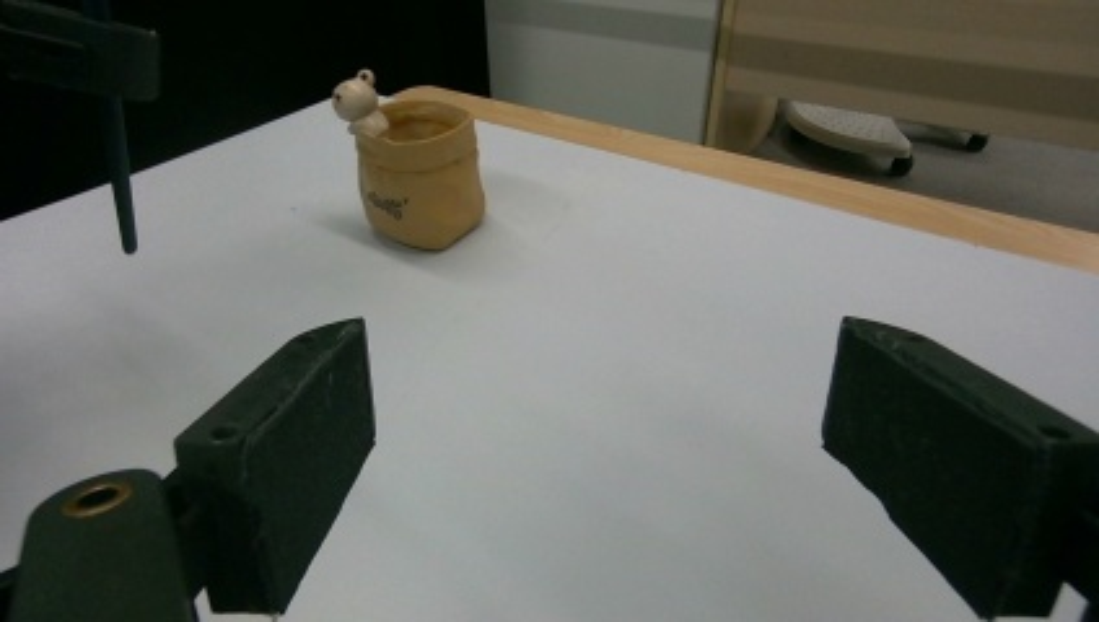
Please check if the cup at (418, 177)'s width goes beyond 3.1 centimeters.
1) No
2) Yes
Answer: 2
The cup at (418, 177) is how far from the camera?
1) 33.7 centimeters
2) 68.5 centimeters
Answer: 1
